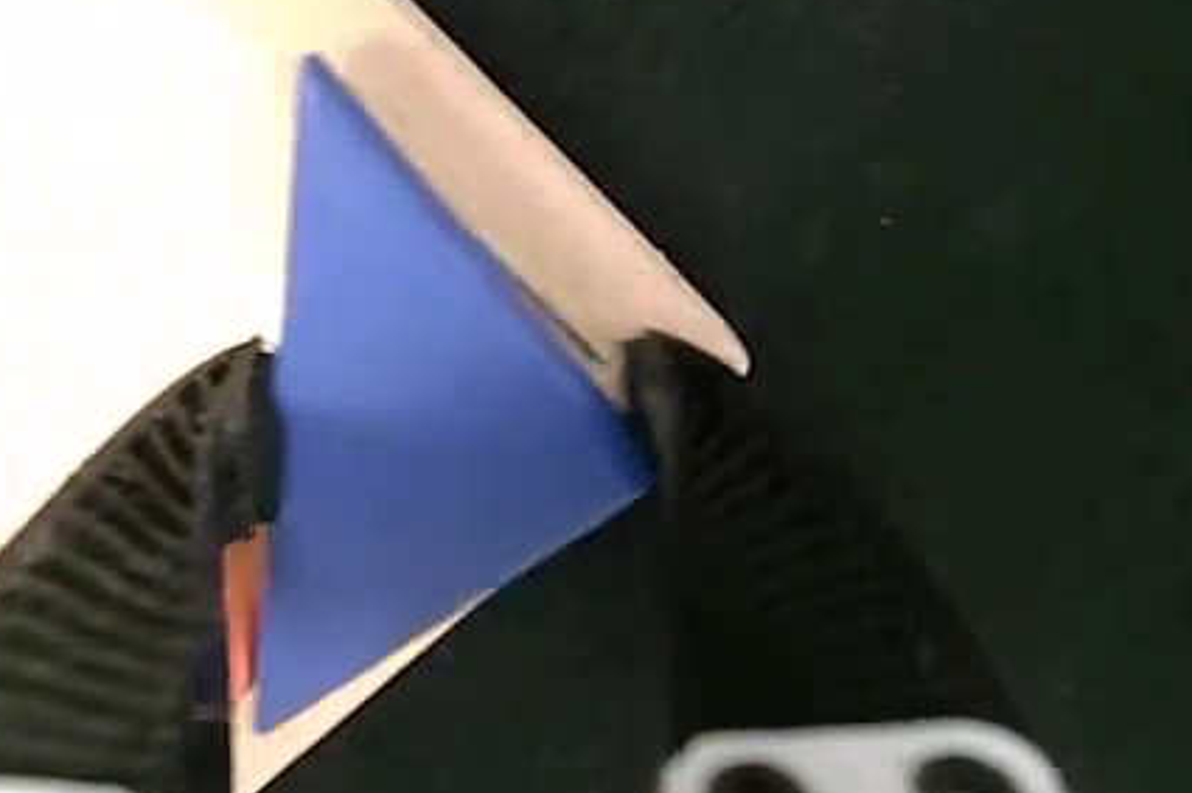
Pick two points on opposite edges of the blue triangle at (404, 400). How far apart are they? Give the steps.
Physical size ≈ 3.3 cm
Endpoints: (277, 393), (615, 412)
Size in pixels = √((615 − 277)² + (412 − 393)²) = 339 px
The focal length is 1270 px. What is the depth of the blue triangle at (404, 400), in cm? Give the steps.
Depth = focal length × physical size / size in pixels = 1270 × 3.3 / 339 = 12.4 cm
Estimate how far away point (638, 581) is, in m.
0.15
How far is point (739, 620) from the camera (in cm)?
9.2
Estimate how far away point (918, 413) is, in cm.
14.1
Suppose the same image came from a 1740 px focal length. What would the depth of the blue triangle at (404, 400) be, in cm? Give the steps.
Depth = focal length × physical size / size in pixels = 1740 × 3.3 / 339 = 16.9 cm
